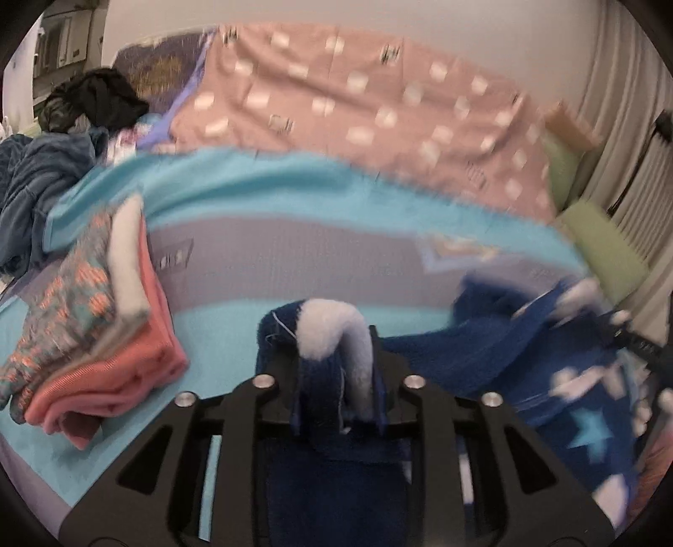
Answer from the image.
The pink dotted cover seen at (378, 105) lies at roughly 72 centimetres from the camera.
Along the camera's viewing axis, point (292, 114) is 62 centimetres out.
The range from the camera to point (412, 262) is 28 centimetres.
